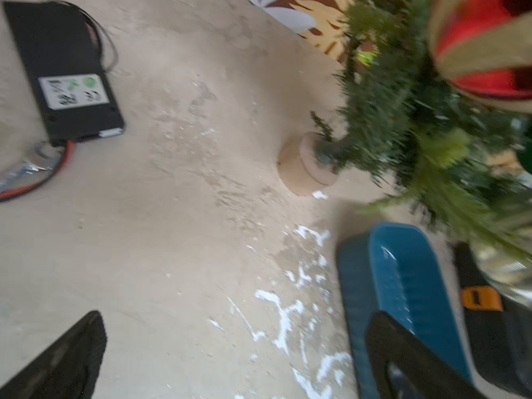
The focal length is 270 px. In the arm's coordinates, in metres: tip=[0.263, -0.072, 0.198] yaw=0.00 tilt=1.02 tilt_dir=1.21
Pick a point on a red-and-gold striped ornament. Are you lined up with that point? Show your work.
Red-and-gold striped ornament: at (524, 28)
Where the gripper would land if lowered vertically: (132, 320)
Gap right in the picture ~ 0.057 m
Gap up in the picture ~ 0.083 m
Picture right, in the arm's axes = (cos(yaw), sin(yaw)) = (cos(0.00), sin(0.00)) = (1.000, 0.000)
Picture up, in the arm's axes = (-sin(yaw), cos(yaw)) = (0.000, 1.000)
Move = gap right * picture right + gap up * picture up = 0.057 * (1.000, 0.000) + 0.083 * (0.000, 1.000) = (0.057, 0.083) m
Goal = tip + move = (0.263, -0.072) + (0.057, 0.083) = (0.320, 0.011) m
Distance to move = sqrt(0.057**2 + 0.083**2) = 0.101 m
Lined up (within 0.02 m)? 0.101 >= 0.02, so no
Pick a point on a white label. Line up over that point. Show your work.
White label: at (69, 91)
Where the gripper would land if lowered vertically: (132, 320)
Gap right in the picture ~ -0.094 m
Gap up in the picture ~ 0.183 m
Picture right, in the arm's axes = (cos(yaw), sin(yaw)) = (cos(0.00), sin(0.00)) = (1.000, 0.000)
Picture up, in the arm's axes = (-sin(yaw), cos(yaw)) = (0.000, 1.000)
Move = gap right * picture right + gap up * picture up = -0.094 * (1.000, 0.000) + 0.183 * (0.000, 1.000) = (-0.094, 0.183) m
Goal = tip + move = (0.263, -0.072) + (-0.094, 0.183) = (0.169, 0.111) m
Distance to move = sqrt((-0.094)**2 + 0.183**2) = 0.206 m
Already lined up (within 0.02 m)? 0.206 >= 0.02, so no
